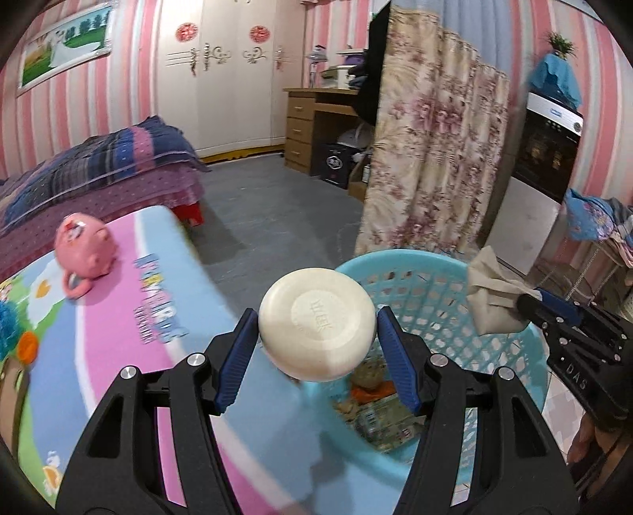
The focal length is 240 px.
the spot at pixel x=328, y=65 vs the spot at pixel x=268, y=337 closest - The spot at pixel x=268, y=337
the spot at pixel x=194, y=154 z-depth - 87.4cm
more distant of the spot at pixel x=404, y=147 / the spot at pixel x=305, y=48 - The spot at pixel x=305, y=48
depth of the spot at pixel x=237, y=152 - 229.1cm
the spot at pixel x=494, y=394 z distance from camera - 5.2cm
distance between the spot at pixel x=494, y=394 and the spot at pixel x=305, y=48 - 307.8cm
